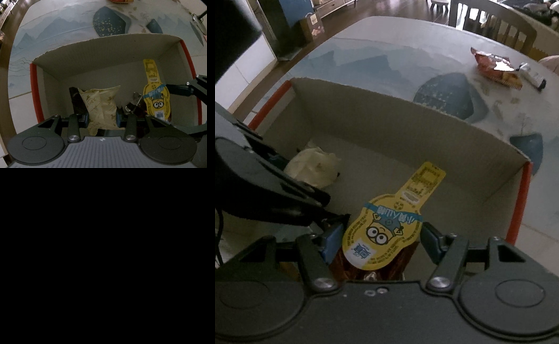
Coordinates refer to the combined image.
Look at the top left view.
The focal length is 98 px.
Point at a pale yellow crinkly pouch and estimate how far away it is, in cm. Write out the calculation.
Position in the image: (102, 104)
Endpoints: (99, 88), (101, 128)
Size in the image = sqrt((101 - 99)^2 + (128 - 88)^2) = 40 px
Real size ≈ 5.5 cm
Distance = focal length * real size / size in the image = 98 * 5.5 / 40 = 13.5 cm
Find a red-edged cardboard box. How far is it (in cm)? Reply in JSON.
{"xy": [116, 54], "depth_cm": 16.8}
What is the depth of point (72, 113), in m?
0.20
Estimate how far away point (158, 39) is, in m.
0.14
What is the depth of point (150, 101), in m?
0.14
